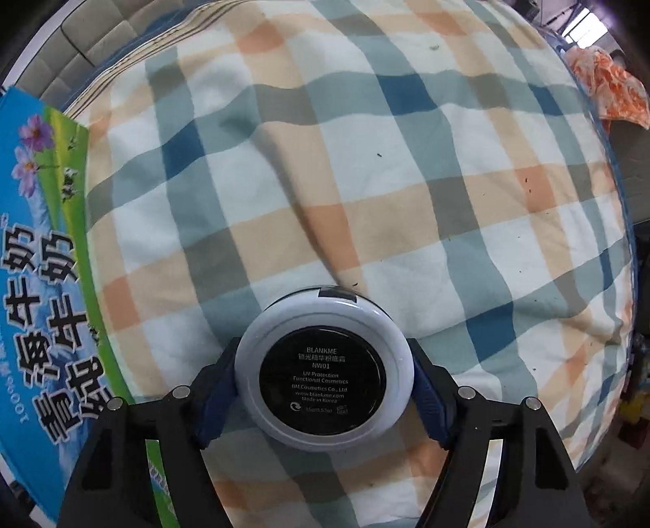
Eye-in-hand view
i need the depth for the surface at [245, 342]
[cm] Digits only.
9.2
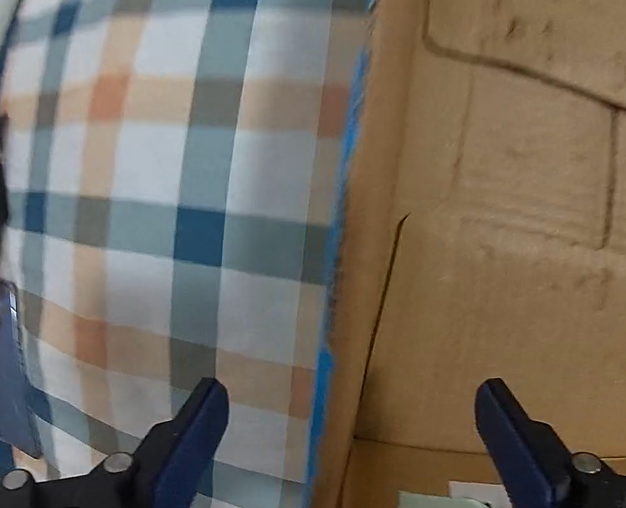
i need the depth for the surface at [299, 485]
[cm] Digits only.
20.0
